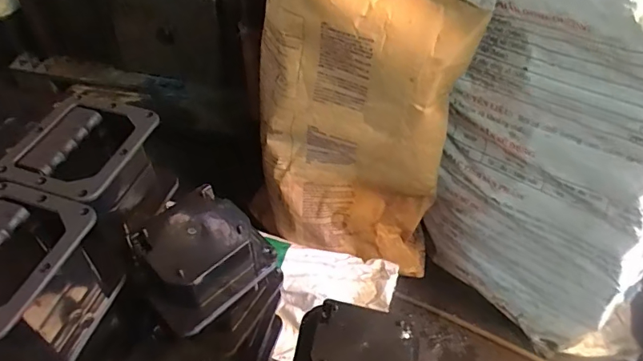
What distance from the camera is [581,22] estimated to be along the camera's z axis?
0.60 meters

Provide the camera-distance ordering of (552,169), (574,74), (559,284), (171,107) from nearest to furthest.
1. (574,74)
2. (552,169)
3. (559,284)
4. (171,107)

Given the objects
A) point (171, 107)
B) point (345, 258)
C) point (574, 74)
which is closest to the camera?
point (574, 74)

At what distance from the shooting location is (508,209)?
0.84 metres

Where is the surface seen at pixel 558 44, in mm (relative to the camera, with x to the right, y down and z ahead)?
(314, -182, 656)

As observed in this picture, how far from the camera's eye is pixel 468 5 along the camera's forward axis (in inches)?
27.24

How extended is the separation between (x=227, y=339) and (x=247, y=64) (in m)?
0.72

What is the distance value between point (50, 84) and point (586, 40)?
1.50 meters

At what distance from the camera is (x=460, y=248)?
102.6 cm

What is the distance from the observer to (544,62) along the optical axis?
26.88 inches

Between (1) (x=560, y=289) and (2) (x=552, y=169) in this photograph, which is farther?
(1) (x=560, y=289)

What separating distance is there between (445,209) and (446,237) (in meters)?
0.07

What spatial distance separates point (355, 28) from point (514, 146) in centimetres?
32.1

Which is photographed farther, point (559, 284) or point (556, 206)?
point (559, 284)

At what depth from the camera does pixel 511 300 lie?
98.6 centimetres

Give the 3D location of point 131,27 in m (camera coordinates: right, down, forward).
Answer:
(-0.589, -0.474, 1.427)

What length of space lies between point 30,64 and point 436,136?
4.481 feet

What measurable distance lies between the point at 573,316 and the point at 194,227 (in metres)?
0.69

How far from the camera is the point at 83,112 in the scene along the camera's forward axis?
579 mm

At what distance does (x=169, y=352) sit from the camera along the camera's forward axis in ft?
1.86

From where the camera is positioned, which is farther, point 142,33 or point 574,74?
point 142,33

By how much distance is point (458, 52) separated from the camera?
686 mm

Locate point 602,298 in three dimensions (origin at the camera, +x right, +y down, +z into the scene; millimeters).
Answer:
(445, 187, 801)
